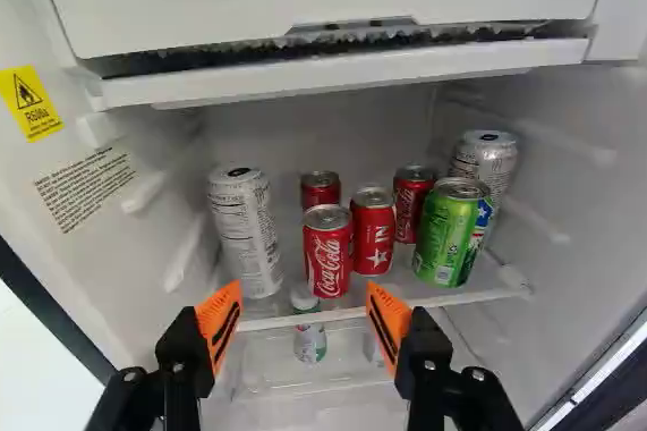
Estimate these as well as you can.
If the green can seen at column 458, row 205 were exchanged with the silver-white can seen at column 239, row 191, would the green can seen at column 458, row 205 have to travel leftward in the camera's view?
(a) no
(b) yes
b
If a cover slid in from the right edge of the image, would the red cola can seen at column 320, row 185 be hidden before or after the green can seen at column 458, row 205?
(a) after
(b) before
a
